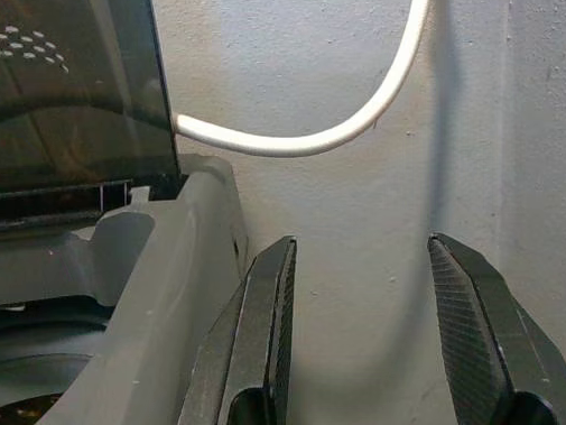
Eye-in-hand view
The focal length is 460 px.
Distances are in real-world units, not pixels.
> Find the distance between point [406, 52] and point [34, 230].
Approximately 35.5 centimeters
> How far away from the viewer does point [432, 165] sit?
Approximately 57.9 centimeters
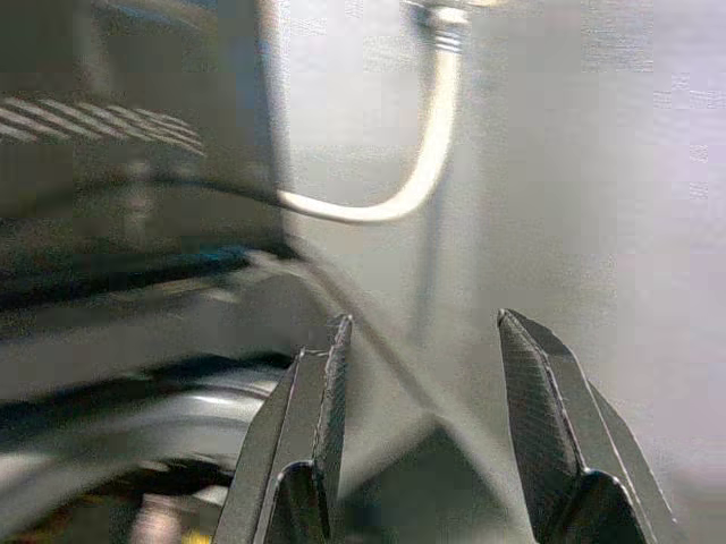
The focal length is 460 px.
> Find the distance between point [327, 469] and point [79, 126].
Approximately 31.1 centimeters
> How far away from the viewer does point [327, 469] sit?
Approximately 7.4 centimeters
